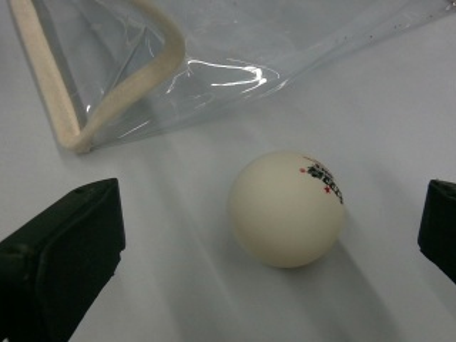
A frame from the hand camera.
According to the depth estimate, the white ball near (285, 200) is 9 cm from the camera.
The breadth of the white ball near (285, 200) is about 4 cm.
